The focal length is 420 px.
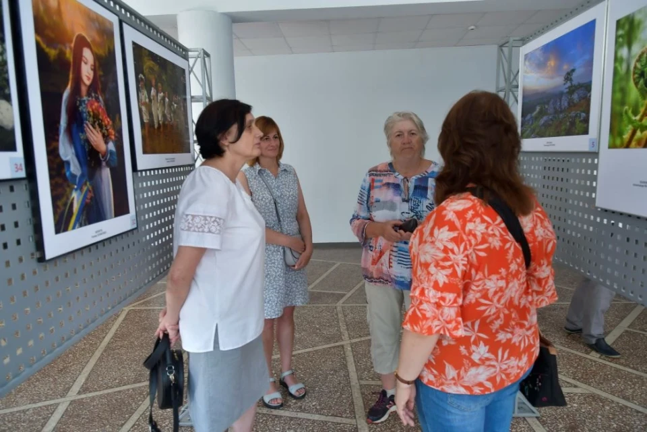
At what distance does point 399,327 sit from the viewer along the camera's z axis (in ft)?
7.76

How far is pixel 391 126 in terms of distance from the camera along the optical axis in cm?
225

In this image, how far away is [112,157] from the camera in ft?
5.09

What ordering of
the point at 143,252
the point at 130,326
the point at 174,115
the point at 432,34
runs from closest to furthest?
the point at 143,252
the point at 174,115
the point at 130,326
the point at 432,34

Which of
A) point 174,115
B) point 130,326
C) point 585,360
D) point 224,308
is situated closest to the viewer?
point 224,308

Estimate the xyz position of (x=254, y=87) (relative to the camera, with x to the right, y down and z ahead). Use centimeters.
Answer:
(-117, -217, 712)

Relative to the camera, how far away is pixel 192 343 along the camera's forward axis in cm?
149

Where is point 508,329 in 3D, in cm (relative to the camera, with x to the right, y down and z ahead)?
(53, 32, 120)

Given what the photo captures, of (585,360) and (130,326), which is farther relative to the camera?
(130,326)

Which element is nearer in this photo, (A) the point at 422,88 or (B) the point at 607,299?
(B) the point at 607,299

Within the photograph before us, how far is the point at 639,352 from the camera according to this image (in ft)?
10.6

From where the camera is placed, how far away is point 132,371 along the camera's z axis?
3.12 metres

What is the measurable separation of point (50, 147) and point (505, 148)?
4.15 ft

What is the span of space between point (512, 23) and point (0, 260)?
21.3 ft

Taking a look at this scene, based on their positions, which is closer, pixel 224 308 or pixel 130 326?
pixel 224 308

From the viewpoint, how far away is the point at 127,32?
166cm

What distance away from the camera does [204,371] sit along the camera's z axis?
153 centimetres

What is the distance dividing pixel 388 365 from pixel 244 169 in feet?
4.59

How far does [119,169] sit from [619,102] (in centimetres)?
191

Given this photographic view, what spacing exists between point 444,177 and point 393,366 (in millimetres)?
1529

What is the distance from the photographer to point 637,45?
1.47 meters

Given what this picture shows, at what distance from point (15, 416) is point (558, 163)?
11.3ft

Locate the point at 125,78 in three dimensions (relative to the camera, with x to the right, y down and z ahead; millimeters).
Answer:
(-775, -535, 1646)
